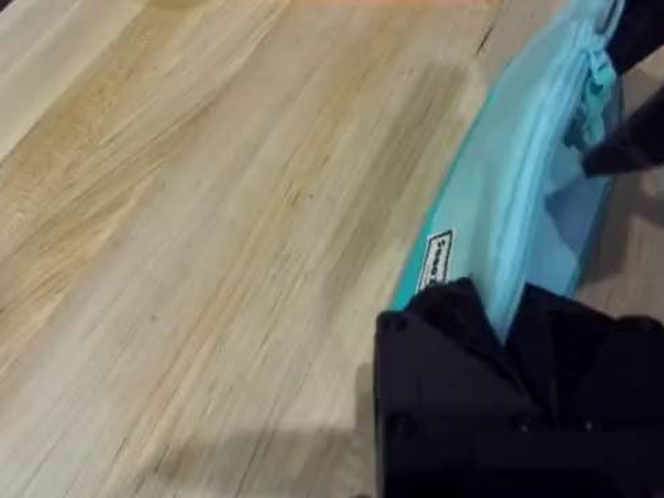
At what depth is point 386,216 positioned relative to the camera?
29.0cm

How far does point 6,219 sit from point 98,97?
95 millimetres

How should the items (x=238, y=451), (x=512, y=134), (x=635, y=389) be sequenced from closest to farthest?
(x=635, y=389), (x=512, y=134), (x=238, y=451)

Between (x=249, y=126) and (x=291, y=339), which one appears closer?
(x=291, y=339)

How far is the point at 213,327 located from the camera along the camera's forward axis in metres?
0.269

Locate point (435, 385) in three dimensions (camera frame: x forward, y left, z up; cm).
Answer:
(13.3, -2.8, -3.6)

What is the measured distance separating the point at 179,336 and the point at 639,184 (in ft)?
0.910

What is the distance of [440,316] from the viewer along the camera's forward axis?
16.3 centimetres

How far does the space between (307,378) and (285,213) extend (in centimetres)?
9.5

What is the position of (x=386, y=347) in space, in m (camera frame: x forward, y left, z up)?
(0.150, -0.017, -0.030)

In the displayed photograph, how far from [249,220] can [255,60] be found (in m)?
0.121

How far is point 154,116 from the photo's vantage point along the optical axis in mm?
328

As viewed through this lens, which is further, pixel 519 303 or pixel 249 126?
pixel 249 126

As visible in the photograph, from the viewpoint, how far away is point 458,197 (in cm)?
21.2

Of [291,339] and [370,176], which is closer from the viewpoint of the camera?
[291,339]

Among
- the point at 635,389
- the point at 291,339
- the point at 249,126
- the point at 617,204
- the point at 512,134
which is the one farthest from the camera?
the point at 249,126

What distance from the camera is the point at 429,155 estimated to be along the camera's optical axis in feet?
1.003

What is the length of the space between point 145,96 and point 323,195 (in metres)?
0.138

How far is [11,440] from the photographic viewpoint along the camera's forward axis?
9.88 inches

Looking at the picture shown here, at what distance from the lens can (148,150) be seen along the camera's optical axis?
0.318m

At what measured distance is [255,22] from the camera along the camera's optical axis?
358 millimetres

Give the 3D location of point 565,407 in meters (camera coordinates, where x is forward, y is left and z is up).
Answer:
(0.123, -0.059, -0.040)

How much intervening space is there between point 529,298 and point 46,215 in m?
0.269
